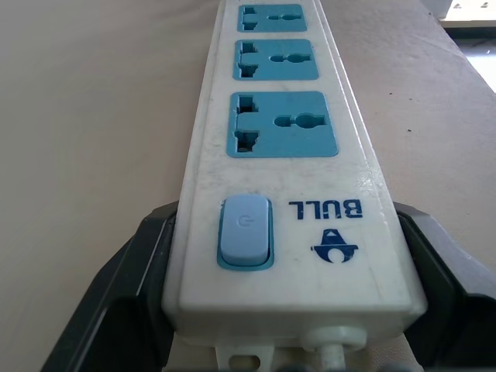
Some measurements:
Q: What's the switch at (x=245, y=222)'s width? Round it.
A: 1 centimeter.
